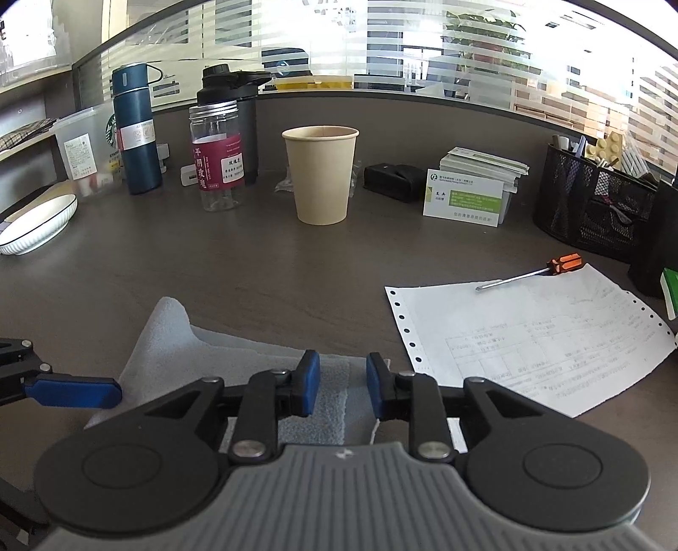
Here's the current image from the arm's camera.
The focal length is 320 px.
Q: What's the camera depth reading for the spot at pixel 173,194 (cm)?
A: ~43.5 centimetres
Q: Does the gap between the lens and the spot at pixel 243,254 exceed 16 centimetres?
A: yes
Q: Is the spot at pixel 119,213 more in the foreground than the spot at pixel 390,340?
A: no
